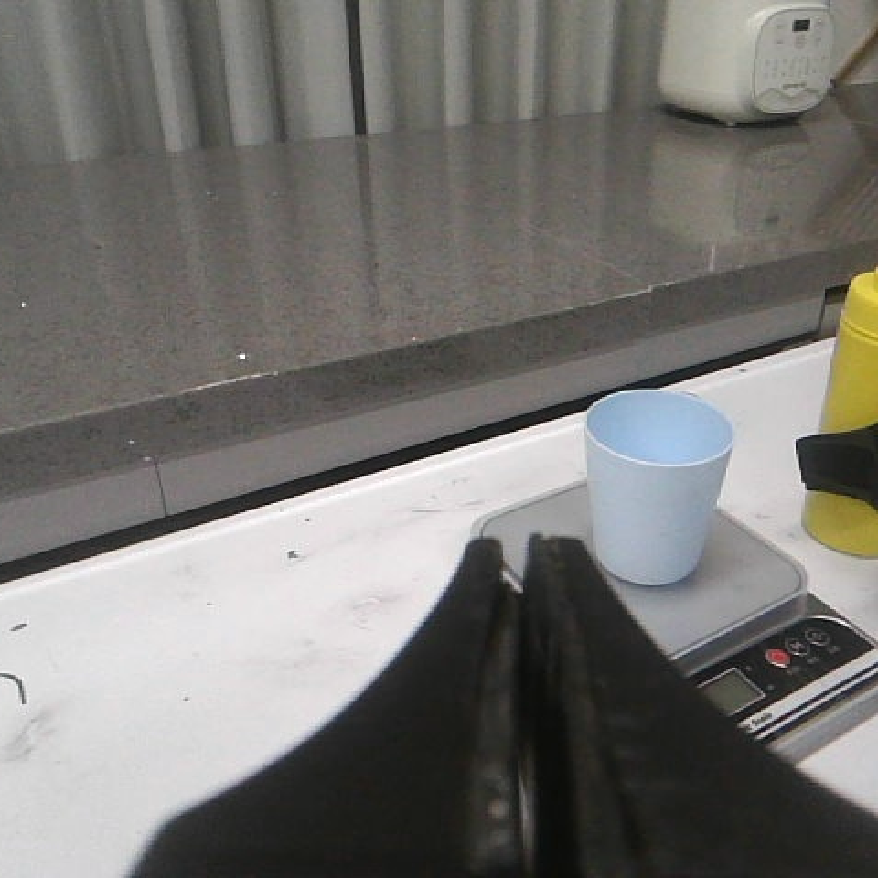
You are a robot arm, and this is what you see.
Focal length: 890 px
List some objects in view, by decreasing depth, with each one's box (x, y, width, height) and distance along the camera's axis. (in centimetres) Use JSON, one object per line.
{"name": "white rice cooker", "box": [658, 0, 176, 123], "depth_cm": 120.6}
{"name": "light blue cup", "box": [585, 390, 148, 195], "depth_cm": 48.7}

